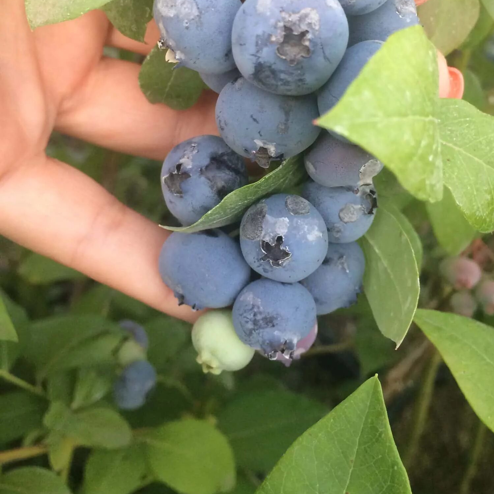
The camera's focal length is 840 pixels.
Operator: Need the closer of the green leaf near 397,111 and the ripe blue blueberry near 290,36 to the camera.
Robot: the green leaf
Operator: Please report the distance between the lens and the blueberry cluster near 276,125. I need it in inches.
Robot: about 5.4 inches
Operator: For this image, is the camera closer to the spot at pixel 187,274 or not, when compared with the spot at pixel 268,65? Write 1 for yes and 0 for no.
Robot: 0
